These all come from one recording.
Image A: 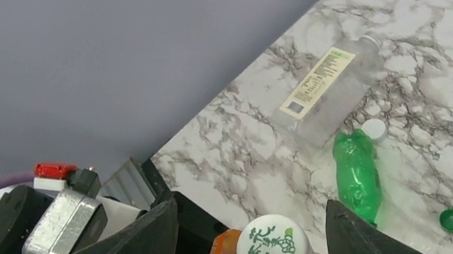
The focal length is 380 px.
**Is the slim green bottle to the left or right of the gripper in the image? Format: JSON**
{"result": "right"}

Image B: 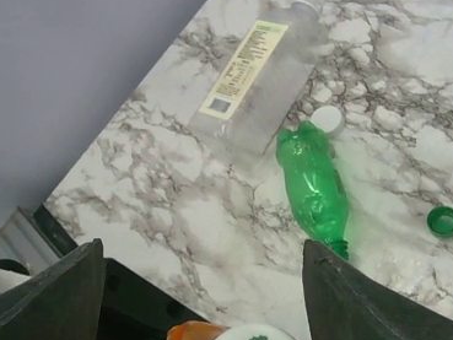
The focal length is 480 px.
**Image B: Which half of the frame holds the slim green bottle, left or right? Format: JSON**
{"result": "right"}

